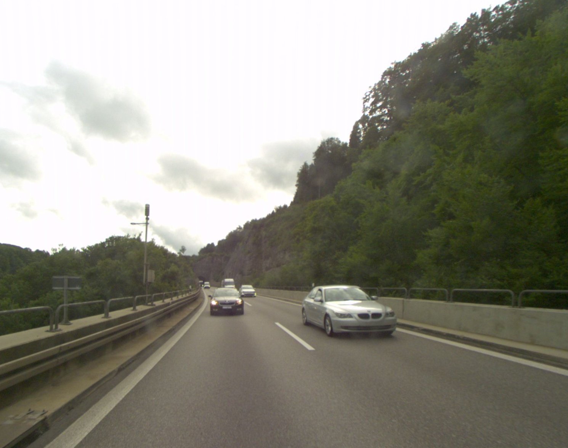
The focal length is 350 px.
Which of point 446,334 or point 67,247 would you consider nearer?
point 446,334

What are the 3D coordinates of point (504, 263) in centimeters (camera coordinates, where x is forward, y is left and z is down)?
(1297, -732, 146)

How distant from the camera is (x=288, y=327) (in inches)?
494

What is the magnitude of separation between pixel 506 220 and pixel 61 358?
13228 millimetres

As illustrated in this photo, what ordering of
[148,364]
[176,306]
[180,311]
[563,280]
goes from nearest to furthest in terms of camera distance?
[148,364]
[563,280]
[176,306]
[180,311]

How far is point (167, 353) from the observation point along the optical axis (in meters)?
7.97

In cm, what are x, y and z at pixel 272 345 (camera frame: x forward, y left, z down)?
(910, 33, 329)

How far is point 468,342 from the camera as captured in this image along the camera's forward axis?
8.68 metres

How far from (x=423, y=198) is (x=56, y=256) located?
6704 centimetres

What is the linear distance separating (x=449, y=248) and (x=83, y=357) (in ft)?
51.8

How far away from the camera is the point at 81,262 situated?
69328 mm

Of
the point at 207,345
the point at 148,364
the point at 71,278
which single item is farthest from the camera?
the point at 71,278

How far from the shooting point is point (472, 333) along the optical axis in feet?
30.5

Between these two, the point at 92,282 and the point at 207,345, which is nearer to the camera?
the point at 207,345

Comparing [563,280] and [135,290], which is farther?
[135,290]

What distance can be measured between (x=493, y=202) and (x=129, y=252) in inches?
2950

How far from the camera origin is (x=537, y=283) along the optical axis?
10760 mm

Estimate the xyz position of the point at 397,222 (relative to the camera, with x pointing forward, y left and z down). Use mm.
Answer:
(24767, -7251, 124)

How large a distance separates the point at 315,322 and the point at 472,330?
4.22 meters

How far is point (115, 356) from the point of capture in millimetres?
6900

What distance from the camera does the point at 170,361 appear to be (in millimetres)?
7014

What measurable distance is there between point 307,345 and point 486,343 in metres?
4.12

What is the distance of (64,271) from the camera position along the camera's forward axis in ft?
198
